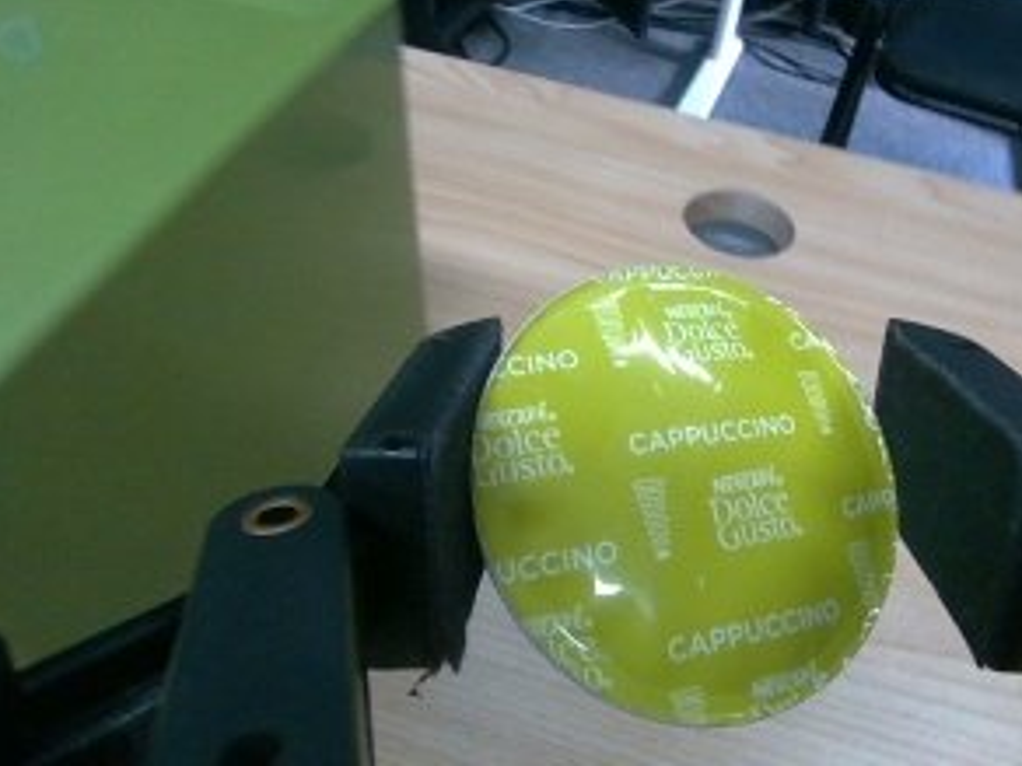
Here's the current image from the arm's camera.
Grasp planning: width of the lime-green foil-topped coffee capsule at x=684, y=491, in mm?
46
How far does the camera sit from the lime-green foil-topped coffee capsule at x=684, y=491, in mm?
77
